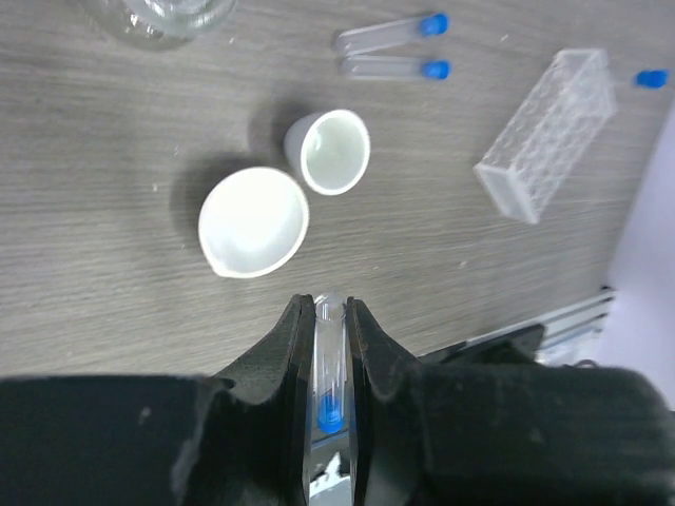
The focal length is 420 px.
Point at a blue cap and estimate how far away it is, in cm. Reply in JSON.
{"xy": [435, 25], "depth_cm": 26.5}
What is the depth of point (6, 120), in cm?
17.3
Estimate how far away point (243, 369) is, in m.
0.083
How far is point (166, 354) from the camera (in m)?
0.255
